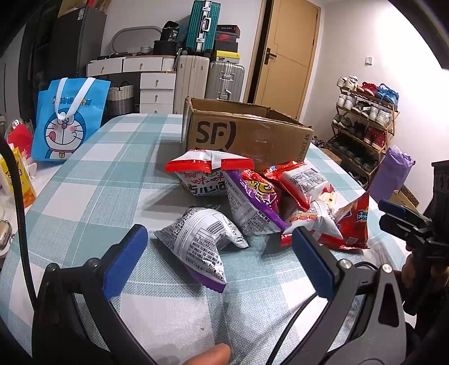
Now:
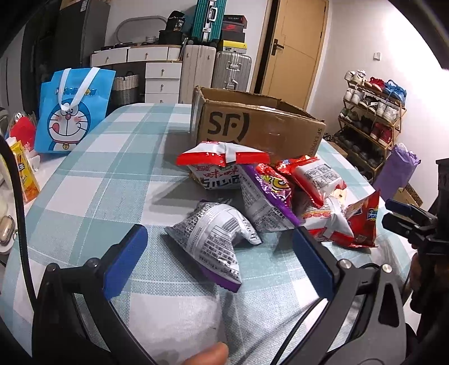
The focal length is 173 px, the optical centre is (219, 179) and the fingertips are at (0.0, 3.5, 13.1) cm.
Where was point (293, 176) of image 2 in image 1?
[280, 181]
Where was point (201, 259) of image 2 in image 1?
[188, 260]
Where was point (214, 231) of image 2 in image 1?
[199, 233]
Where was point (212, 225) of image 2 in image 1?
[197, 228]
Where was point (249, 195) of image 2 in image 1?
[234, 200]
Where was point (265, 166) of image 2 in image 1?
[252, 172]
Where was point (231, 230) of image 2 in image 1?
[215, 232]
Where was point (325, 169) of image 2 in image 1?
[311, 173]
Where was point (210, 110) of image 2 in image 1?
[197, 119]
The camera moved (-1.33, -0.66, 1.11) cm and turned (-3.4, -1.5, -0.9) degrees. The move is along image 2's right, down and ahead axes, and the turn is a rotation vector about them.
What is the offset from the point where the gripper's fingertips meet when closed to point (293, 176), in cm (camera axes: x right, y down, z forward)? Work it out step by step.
Same point in image 1: (280, 181)
Lens distortion: small
With the camera's turn undone = (280, 181) rotated by (3.4, 1.5, 0.9) degrees = (285, 172)
Disparity in x = 285 - 293 = -8 px, too small to triangulate
Depth ~ 28.7 cm
Right of the camera ~ 13.1 cm
Down from the camera ~ -0.5 cm
From the fingertips = (right, down, depth) - fingertips = (13.1, -0.5, 28.7) - (0.0, 3.5, 13.1) = (13.1, -4.0, 15.6) cm
Between the fingers? no
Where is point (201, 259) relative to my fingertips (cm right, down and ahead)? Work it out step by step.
Same point in image 1: (188, 260)
Lens distortion: too large to triangulate
Depth ~ 17.9 cm
Right of the camera ~ -2.0 cm
Down from the camera ~ 8.9 cm
From the fingertips = (right, down, depth) - fingertips = (-2.0, 8.9, 17.9) - (0.0, 3.5, 13.1) = (-2.0, 5.4, 4.8) cm
Between the fingers? no
